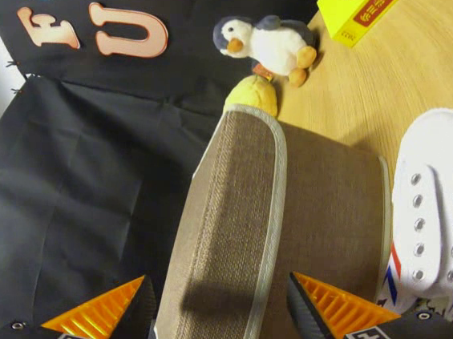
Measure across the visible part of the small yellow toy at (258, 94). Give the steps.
Real span ~ 10.6 cm
Edges: (231, 90), (277, 97)
Span in the image = sqrt((277 - 231)**2 + (97 - 90)**2) = 47 px
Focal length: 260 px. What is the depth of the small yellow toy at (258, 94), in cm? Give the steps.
Depth = focal length * real span / span in the image = 260 * 10.6 / 47 = 58.6 cm
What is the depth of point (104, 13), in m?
0.679
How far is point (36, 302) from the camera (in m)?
0.883
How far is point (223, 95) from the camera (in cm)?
108.5
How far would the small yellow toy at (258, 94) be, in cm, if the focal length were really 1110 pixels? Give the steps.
Depth = focal length * real span / span in the image = 1110 * 10.6 / 47 = 250.3 cm
